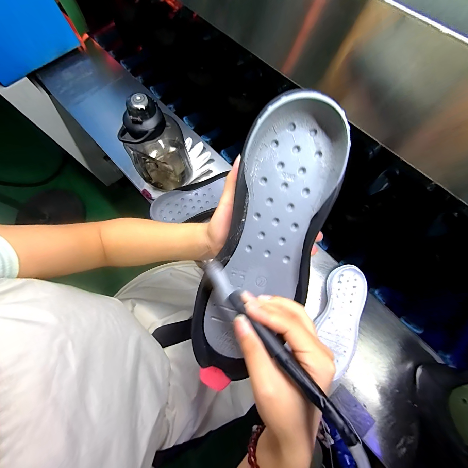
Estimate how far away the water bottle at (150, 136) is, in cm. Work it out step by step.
Opposite edges: (129, 96), (181, 187)
Actual size ≈ 23.5 cm
Size in the image = √((181 - 129)² + (187 - 96)²) = 105 px
Focal length ≈ 210 px
Depth = focal length × actual size / size in the image = 210 × 23.5 / 105 = 47.0 cm
